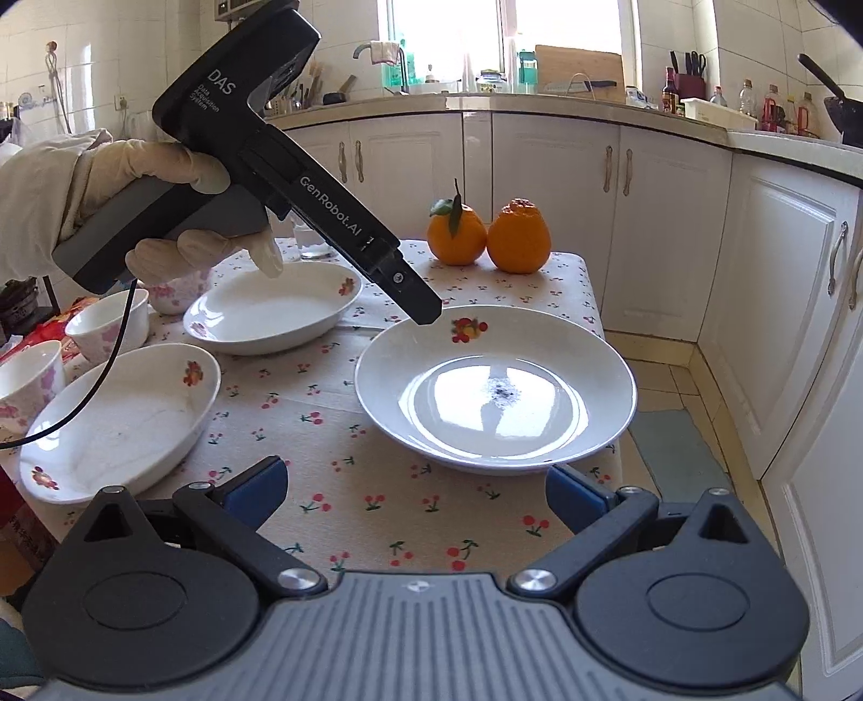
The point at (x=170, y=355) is 3 cm above the tabletop.
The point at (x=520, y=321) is 3 cm above the tabletop.
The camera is 17 cm above the tabletop.
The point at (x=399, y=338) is 3 cm above the tabletop.
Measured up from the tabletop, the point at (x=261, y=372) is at 0 cm.
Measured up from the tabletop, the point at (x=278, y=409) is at 0 cm.
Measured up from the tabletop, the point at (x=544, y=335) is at 2 cm.
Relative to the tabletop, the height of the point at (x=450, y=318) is 3 cm.
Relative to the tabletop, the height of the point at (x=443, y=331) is 2 cm.
